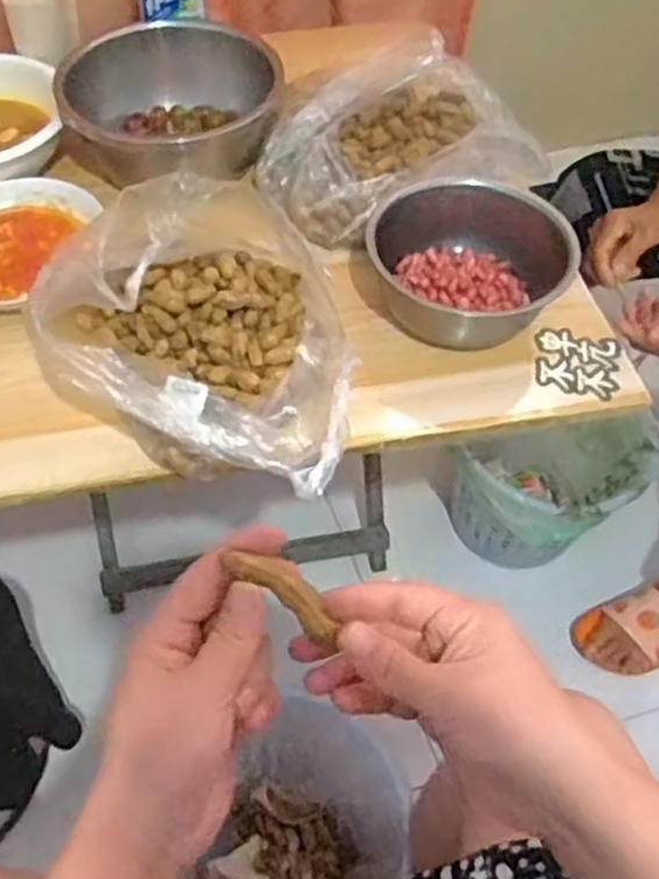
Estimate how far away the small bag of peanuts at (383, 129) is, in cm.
85.1
